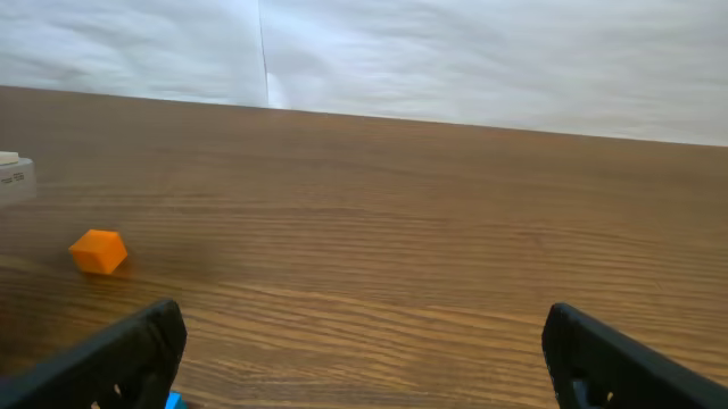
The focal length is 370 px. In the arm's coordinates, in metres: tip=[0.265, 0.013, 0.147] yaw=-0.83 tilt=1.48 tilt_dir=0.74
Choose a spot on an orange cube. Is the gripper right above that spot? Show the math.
Orange cube: pixel (97, 250)
Spot straight below the gripper: below the picture
Error right in the picture ≈ -0.219 m
Error up in the picture ≈ 0.165 m
Picture right, in the arm's axes = (cos(yaw), sin(yaw)) = (cos(-0.83), sin(-0.83)) = (0.675, -0.738)
Picture up, in the arm's axes = (-sin(yaw), cos(yaw)) = (0.738, 0.675)
Move = error right × picture right + error up × picture up = -0.219 × (0.675, -0.738) + 0.165 × (0.738, 0.675) = (-0.026, 0.273) m
Goal = tip + move = (0.265, 0.013) + (-0.026, 0.273) = (0.239, 0.286) m
Length of the move = √((-0.026)² + 0.273²) = 0.274 m
Lined up (within 0.02 m)? 0.274 ≥ 0.02, so no
